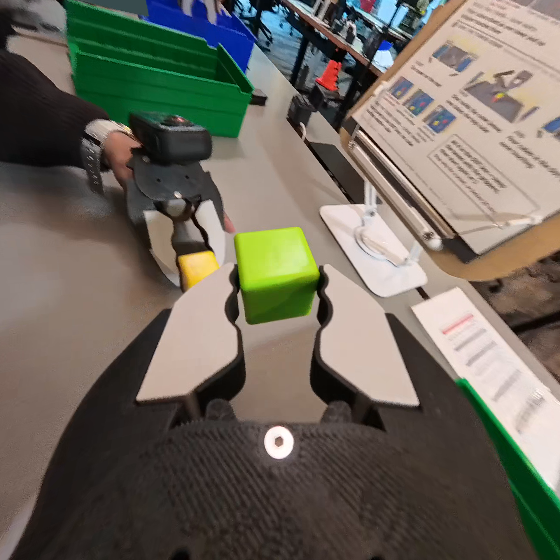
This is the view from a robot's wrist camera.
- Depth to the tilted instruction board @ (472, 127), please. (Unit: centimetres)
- 27.7 centimetres
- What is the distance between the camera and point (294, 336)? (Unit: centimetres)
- 31.4 centimetres
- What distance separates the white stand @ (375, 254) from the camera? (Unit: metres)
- 0.459 metres
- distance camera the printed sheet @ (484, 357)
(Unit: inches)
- 16.2 inches
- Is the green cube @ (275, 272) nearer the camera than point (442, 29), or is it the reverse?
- the green cube @ (275, 272)
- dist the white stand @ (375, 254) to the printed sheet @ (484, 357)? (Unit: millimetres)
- 256 millimetres
